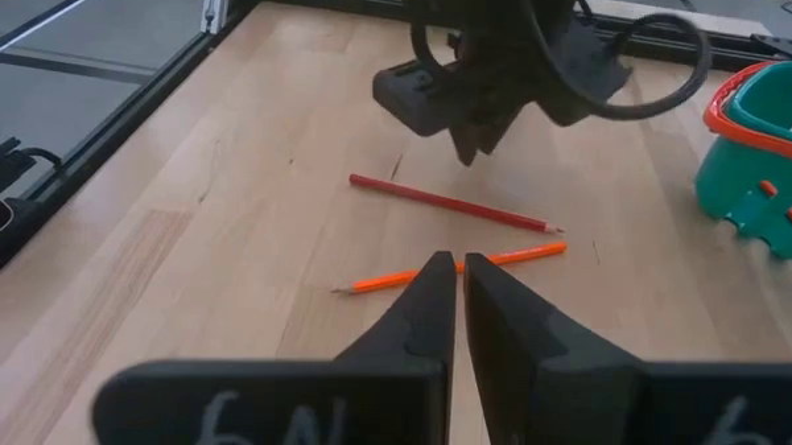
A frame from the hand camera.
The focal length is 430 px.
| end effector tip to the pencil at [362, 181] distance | 25.3 centimetres |
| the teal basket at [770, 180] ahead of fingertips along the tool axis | 20.3 centimetres |
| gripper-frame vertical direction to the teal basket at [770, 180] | Down |
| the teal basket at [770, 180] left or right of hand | Right |
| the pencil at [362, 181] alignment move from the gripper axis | 6.0 centimetres to the left, then 4.8 centimetres down |
